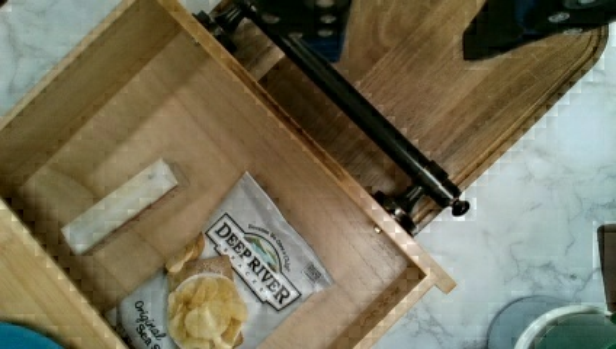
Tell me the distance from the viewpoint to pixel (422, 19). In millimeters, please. 457 mm
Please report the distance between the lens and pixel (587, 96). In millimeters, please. 443 mm
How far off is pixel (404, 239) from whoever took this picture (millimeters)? 347 mm
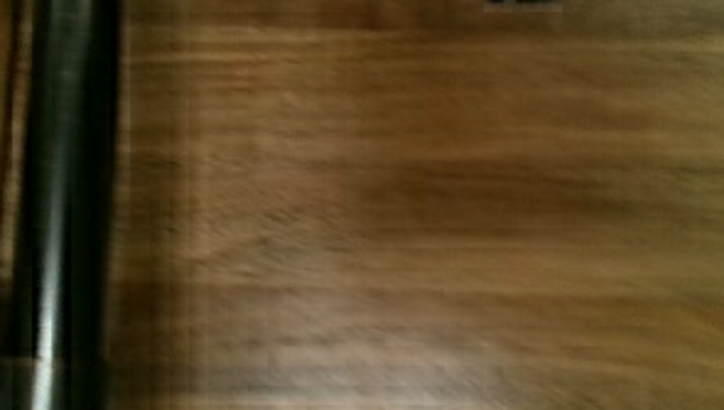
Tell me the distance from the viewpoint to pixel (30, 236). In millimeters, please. 177 mm
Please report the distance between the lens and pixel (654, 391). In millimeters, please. 232 mm
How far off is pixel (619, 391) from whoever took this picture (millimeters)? 232 mm
